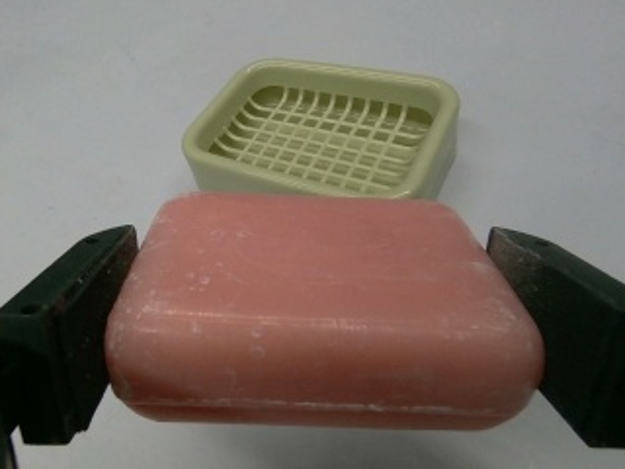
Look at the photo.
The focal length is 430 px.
Operator: Out of the surface at x=331, y=94 and the surface at x=116, y=88, which is closer in?
Robot: the surface at x=331, y=94
Operator: Out of the surface at x=108, y=260 and the surface at x=8, y=71, which is closer in?
Robot: the surface at x=108, y=260
Operator: Out of the surface at x=6, y=376 and the surface at x=311, y=96, which is closer in?
Robot: the surface at x=6, y=376
Operator: From the camera, how far is the surface at x=229, y=344?
Robot: ~2.6 inches
Operator: What's the distance between the surface at x=6, y=376 and the surface at x=116, y=88?
Robot: ~11.9 inches
Operator: I want to know how far the surface at x=108, y=260 is from the surface at x=229, y=344.
Robot: ~1.2 inches
